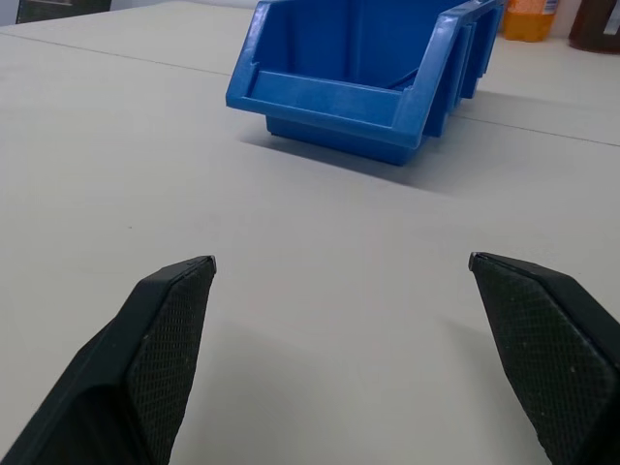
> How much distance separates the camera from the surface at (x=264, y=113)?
22.6 cm
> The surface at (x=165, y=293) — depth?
7.2 cm
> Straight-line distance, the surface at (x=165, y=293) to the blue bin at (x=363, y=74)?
30.8 cm
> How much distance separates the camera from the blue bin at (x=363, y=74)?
33.0 cm
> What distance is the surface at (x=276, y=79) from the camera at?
21.8 cm
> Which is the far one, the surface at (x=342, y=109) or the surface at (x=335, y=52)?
the surface at (x=335, y=52)
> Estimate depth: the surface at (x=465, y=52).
20.8 cm
